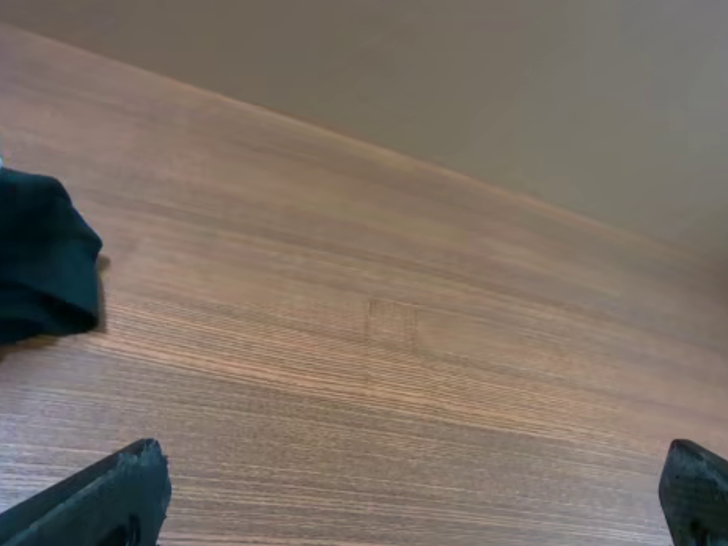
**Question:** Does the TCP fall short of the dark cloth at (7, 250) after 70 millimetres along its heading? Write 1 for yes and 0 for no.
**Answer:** 1

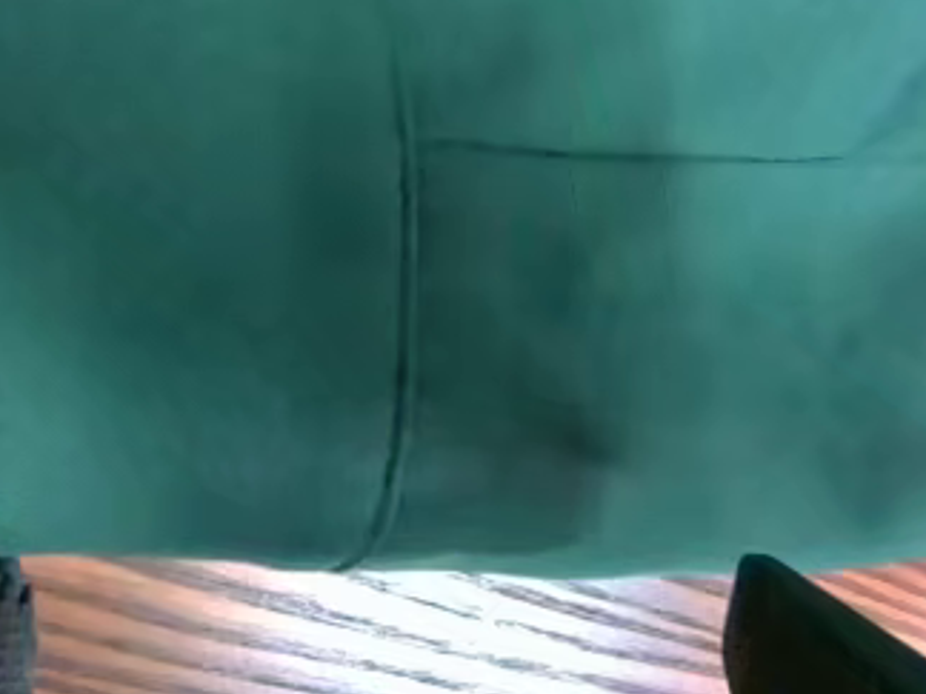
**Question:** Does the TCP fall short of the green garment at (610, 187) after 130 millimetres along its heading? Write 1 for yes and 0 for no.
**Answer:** 0

